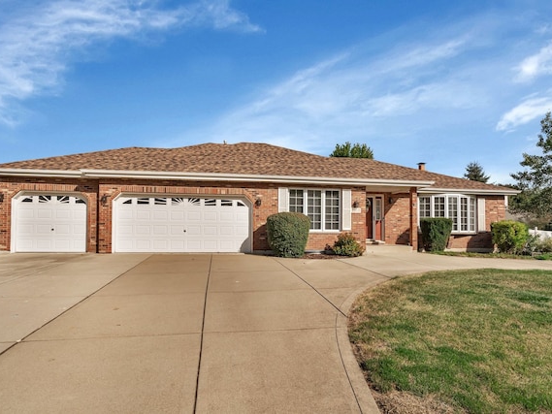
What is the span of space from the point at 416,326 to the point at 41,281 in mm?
7569

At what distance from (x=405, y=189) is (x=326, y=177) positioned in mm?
4522

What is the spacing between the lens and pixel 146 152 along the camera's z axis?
51.0ft

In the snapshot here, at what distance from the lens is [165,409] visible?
2701 mm

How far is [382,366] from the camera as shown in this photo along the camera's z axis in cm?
339

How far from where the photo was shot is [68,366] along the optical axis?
133 inches

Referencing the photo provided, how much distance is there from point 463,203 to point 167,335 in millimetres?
16276

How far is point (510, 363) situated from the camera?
3513mm

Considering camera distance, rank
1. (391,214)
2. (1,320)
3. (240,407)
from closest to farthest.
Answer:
(240,407)
(1,320)
(391,214)

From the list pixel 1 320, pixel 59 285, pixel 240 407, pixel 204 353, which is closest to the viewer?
pixel 240 407

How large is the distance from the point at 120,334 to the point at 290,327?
2.26 meters

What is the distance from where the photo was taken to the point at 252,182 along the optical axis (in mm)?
13213

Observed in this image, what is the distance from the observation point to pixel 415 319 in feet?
15.6

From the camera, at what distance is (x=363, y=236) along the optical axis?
13.9 meters

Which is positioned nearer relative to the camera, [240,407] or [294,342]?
[240,407]

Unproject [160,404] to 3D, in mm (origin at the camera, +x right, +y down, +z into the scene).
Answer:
(-985, 1686, 2768)

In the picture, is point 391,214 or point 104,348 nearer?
point 104,348

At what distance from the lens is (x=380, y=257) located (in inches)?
475

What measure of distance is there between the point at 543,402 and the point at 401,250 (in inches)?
481

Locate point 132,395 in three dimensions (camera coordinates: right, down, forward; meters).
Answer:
(-1.29, 1.69, 2.90)

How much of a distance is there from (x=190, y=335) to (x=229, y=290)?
2344mm

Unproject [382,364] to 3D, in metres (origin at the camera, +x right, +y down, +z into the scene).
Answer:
(1.11, 1.64, 3.45)

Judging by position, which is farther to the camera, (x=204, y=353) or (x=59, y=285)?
(x=59, y=285)
